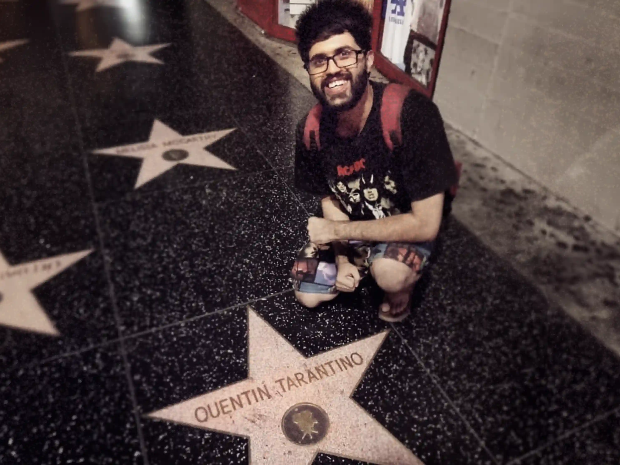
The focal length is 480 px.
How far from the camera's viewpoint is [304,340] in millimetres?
2028

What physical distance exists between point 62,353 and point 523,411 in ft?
5.94

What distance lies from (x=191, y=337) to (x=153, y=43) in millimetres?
4034

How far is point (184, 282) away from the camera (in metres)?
2.33

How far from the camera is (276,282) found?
7.65 ft

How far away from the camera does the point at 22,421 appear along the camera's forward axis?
68.1 inches

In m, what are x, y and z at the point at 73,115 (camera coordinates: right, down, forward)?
(-1.80, -0.89, 3.71)

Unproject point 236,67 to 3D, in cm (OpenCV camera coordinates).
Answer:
(-70, -157, 462)

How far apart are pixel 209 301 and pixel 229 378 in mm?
450

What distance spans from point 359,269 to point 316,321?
0.30 metres

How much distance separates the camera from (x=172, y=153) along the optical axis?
10.7ft

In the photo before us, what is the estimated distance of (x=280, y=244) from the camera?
2.57 m

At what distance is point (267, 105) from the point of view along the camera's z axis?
13.0ft

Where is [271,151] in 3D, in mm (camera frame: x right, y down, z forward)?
(-266, -568, 3381)

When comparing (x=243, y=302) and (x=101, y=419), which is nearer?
(x=101, y=419)

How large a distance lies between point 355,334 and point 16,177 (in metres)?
2.34

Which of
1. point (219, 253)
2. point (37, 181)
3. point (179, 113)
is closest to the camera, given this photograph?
point (219, 253)

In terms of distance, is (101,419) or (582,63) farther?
(582,63)

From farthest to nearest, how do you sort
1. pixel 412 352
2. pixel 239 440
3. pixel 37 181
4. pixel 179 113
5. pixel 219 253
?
pixel 179 113 > pixel 37 181 > pixel 219 253 > pixel 412 352 > pixel 239 440

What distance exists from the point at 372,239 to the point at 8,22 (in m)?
5.72

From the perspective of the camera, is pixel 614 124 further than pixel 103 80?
No

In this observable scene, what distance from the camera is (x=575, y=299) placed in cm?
225

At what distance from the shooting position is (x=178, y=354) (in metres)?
1.98
